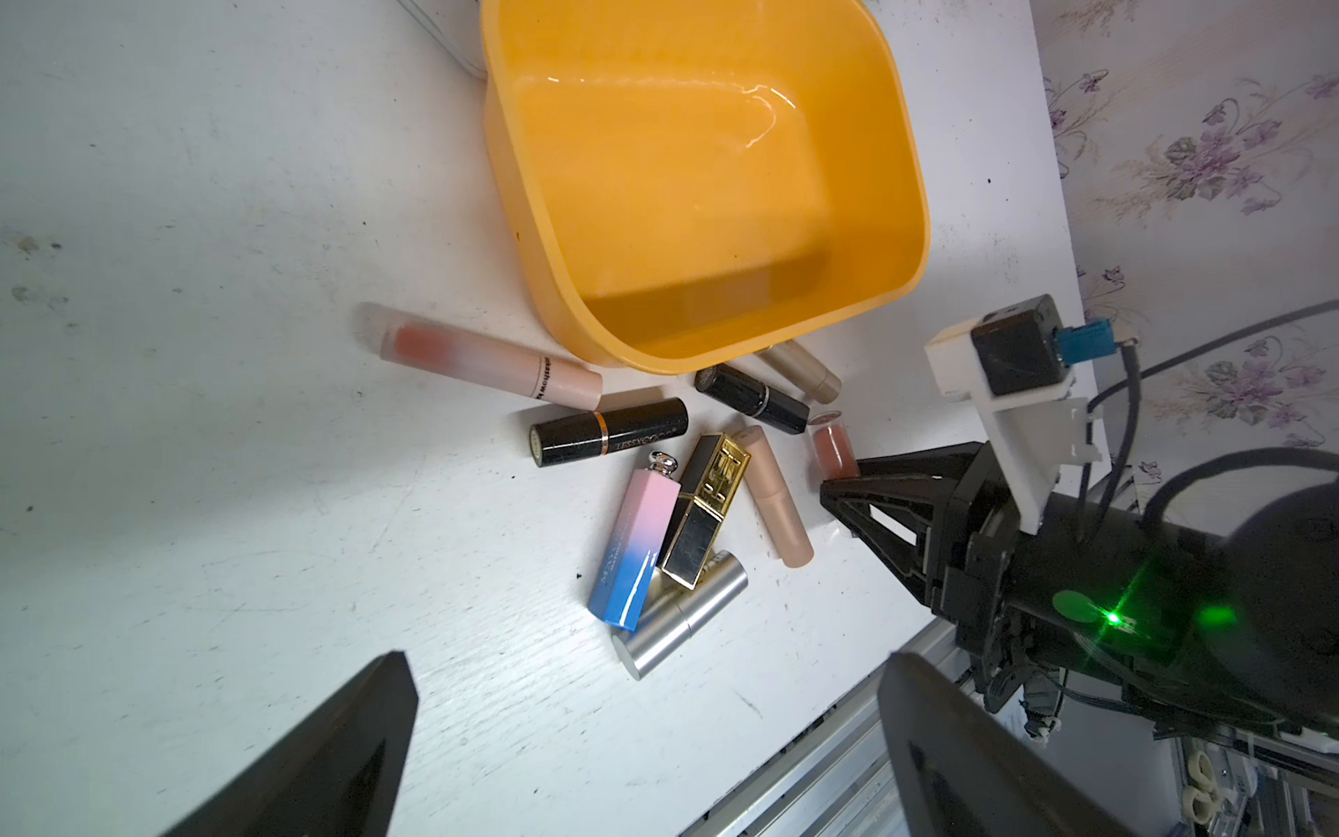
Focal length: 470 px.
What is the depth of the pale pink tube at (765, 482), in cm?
27.2
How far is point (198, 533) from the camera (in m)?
0.16
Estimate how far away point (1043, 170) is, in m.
0.53
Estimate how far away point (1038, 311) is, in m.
0.19
